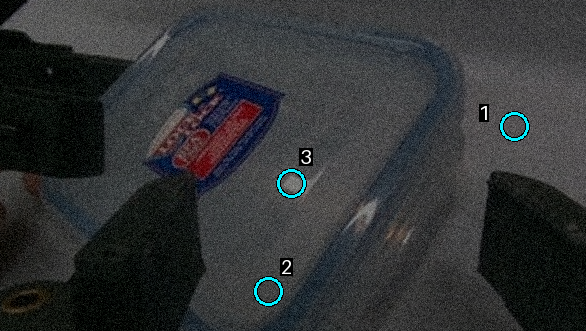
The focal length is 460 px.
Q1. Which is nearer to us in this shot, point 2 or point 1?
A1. point 2

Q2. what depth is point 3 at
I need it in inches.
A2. about 4 inches

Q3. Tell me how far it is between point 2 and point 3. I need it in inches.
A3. about 1 inch

